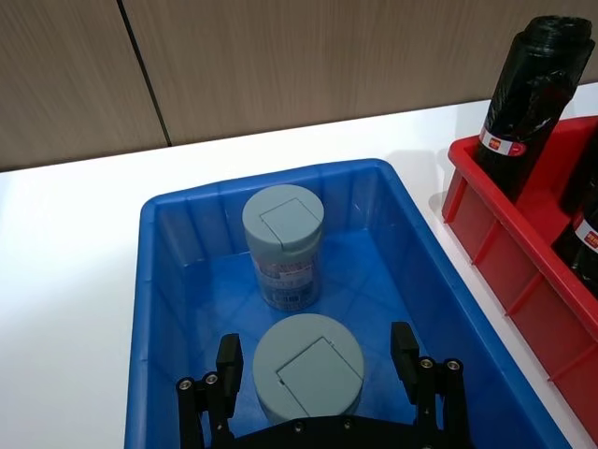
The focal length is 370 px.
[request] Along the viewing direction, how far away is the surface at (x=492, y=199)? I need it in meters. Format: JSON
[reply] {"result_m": 0.24}
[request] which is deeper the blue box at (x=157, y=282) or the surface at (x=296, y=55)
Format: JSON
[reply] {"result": "surface at (x=296, y=55)"}
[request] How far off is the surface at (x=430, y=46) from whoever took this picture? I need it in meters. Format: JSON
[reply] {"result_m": 0.40}
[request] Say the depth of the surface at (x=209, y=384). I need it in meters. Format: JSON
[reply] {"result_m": 0.15}
